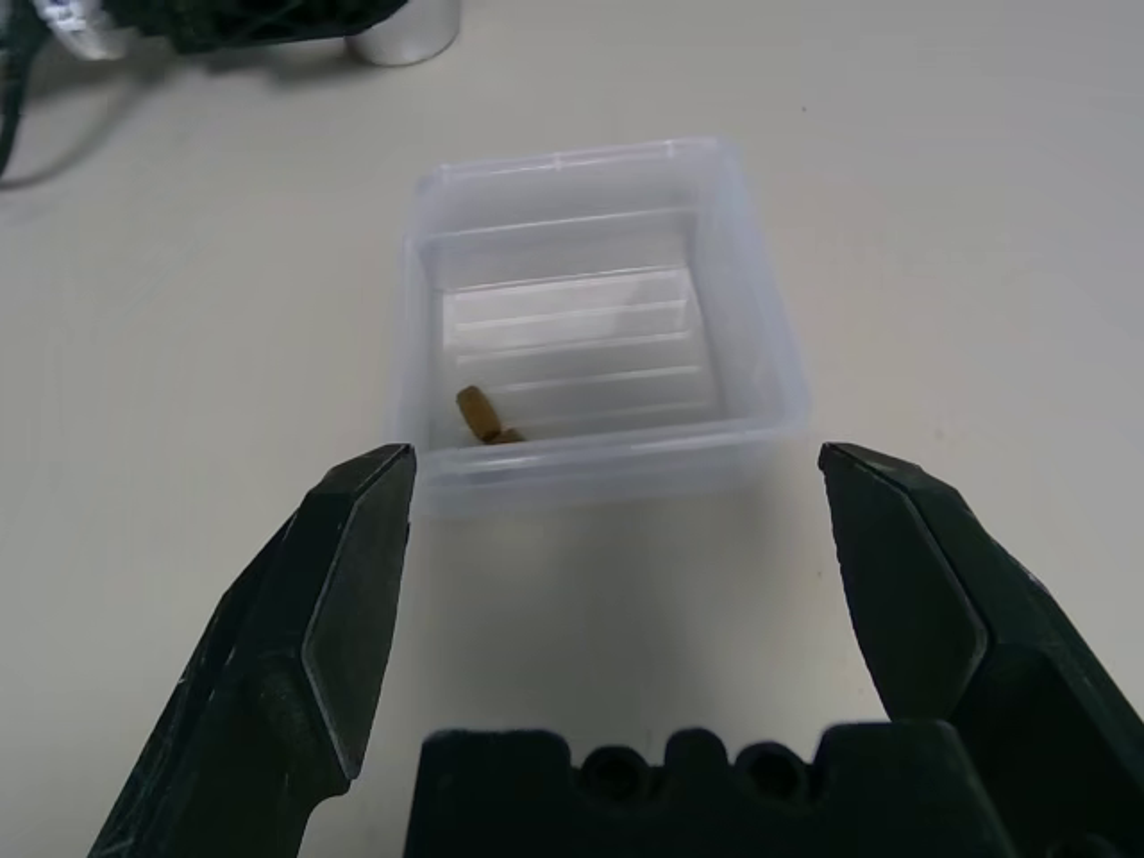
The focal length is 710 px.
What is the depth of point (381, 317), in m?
0.25
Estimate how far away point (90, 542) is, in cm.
21.1
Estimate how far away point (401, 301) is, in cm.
25.1
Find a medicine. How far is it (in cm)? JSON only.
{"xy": [479, 415], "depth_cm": 21.2}
